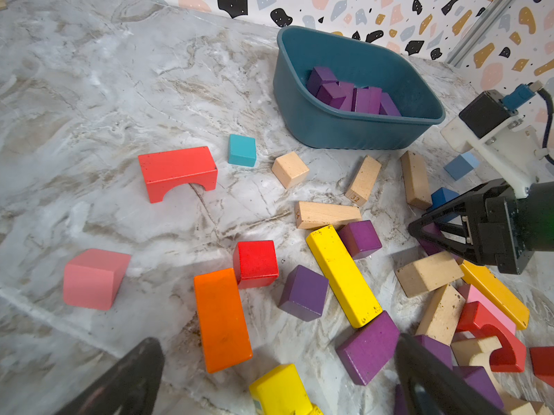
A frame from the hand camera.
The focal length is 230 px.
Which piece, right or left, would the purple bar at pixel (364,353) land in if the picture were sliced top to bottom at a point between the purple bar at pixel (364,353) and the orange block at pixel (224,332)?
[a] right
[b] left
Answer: a
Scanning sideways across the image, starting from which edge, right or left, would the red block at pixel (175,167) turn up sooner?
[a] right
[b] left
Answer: b
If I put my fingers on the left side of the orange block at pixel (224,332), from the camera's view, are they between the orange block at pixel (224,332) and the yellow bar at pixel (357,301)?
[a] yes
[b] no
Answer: b
